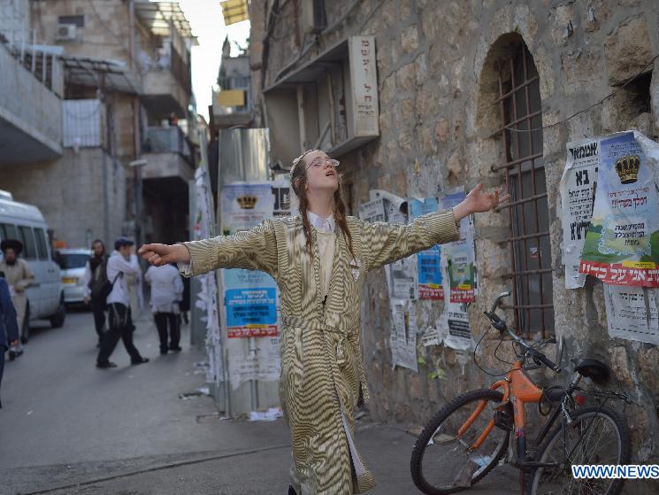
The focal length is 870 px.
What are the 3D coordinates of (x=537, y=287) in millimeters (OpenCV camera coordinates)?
(1357, 260, 5687)

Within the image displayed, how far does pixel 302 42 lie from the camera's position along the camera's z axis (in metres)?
11.2

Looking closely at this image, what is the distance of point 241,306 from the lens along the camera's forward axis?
8368 millimetres

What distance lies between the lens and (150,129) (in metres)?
39.0

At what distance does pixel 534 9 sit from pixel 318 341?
2596 millimetres

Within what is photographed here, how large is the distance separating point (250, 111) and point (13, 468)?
21.7 metres

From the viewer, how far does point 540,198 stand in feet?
18.2

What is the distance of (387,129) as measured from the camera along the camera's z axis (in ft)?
25.3

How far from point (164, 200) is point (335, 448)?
45125 millimetres

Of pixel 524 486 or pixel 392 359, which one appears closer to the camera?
pixel 524 486

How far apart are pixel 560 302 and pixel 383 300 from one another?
10.5 feet

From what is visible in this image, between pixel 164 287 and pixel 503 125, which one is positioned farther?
pixel 164 287

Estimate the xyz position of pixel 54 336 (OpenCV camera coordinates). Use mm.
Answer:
(-5672, 1824, 17771)

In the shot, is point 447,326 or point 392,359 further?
point 392,359

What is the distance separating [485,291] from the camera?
5.97 metres

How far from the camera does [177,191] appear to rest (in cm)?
4523

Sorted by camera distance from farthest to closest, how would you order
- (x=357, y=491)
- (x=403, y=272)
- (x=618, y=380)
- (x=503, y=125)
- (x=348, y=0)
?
(x=348, y=0), (x=403, y=272), (x=503, y=125), (x=618, y=380), (x=357, y=491)

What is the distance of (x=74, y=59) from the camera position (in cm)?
3189

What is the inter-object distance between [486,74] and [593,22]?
1.48 m

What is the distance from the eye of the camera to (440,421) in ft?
16.7

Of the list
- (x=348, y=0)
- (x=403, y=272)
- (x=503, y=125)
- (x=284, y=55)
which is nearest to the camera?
(x=503, y=125)

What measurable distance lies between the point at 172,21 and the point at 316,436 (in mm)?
41860

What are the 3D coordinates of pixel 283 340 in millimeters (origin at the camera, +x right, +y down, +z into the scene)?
(-203, 410, 3823)
